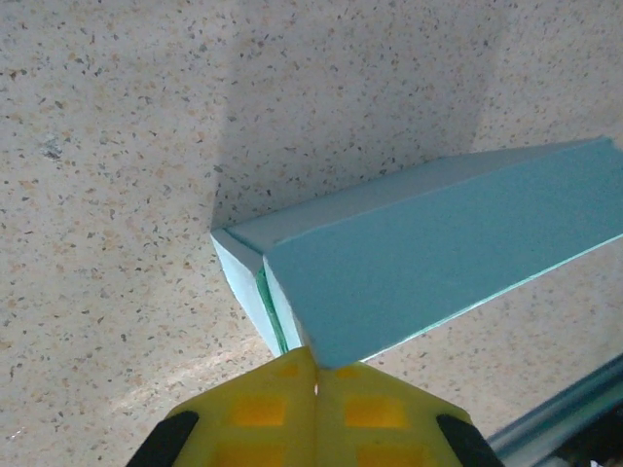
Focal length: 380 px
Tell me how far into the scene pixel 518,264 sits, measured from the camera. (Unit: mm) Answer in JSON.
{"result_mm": 97}

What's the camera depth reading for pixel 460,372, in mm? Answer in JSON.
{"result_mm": 277}

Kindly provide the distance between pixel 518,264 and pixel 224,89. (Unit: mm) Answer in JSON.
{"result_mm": 155}

